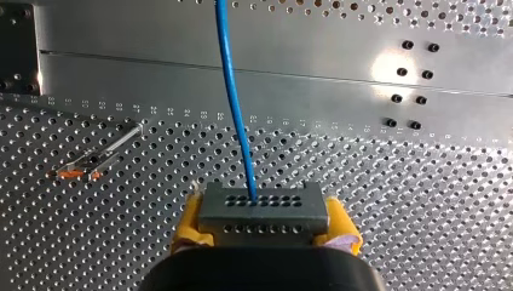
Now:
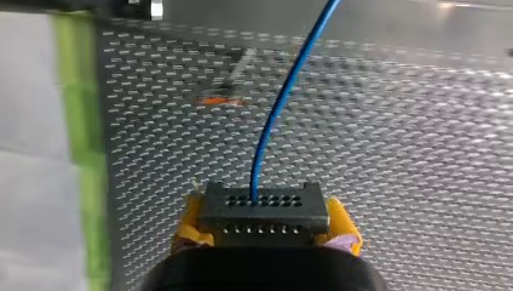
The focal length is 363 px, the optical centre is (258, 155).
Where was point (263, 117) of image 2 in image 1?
[159, 187]
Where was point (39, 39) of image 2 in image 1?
out of view
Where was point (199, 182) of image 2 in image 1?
[94, 260]
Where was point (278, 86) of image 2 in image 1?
[173, 156]
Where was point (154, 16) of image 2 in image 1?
[42, 91]
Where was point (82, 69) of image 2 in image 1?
out of view
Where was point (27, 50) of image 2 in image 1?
out of view
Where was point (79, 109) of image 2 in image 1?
out of view
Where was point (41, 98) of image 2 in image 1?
out of view
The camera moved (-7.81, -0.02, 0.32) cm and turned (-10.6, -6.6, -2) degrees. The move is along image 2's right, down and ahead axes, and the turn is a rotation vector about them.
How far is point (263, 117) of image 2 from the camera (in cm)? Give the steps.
In image 1: (159, 187)
Lens distortion: small
Without the rotation = (159, 187) rotated by (10.6, 6.6, 2) degrees = (203, 117)
Parallax in x = 203 - 263 = -60 px
Pixels from centre = 203 - 258 = -55 px
Depth = (focal length · move right - pixels from centre · move ahead) / parallax = (363 · (-7.81) - (-55) · 0.32) / (-60) = (-2835.03 - (-17.6)) / (-60) = -2817.43 / (-60) = 47.0 cm
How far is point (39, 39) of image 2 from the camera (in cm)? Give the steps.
In image 1: out of view, so can't triangulate
Depth by eye ≈ 46.2 cm
